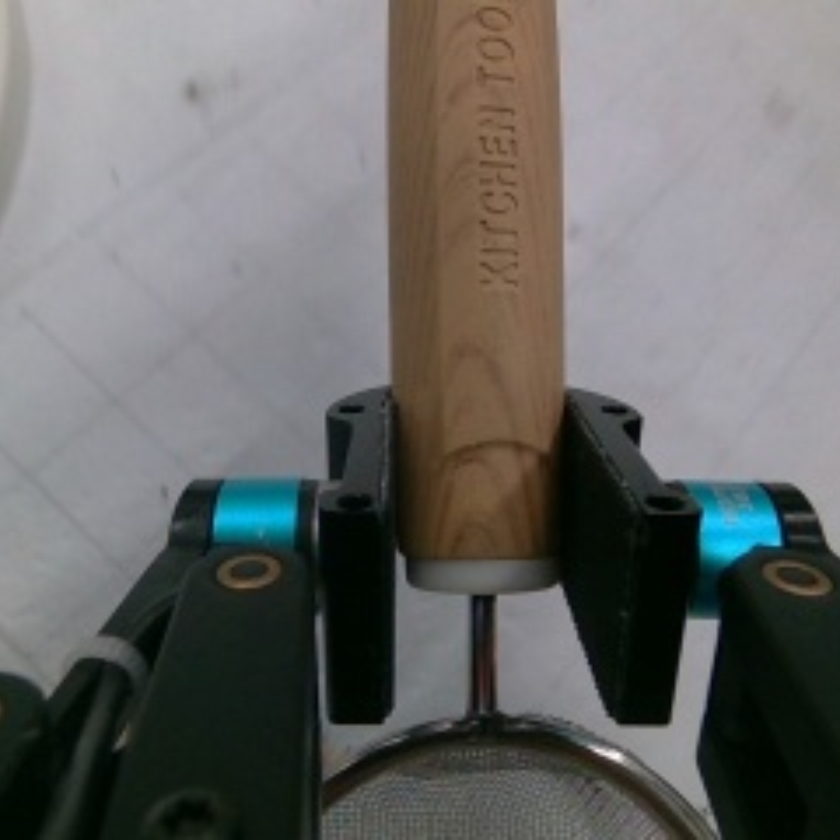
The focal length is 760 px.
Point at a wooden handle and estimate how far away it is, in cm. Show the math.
Pixel: (470, 47)
Endpoints: (393, 297), (561, 297)
Span in pixels = 561 - 393 = 168 px
True span ≈ 2.2 cm
Distance = focal length × true span / span in pixels = 760 × 2.2 / 168 = 10.0 cm
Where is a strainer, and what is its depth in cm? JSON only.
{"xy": [491, 775], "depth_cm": 8.5}
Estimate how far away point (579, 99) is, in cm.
18.6
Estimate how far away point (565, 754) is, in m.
0.08
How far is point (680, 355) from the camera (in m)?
0.17
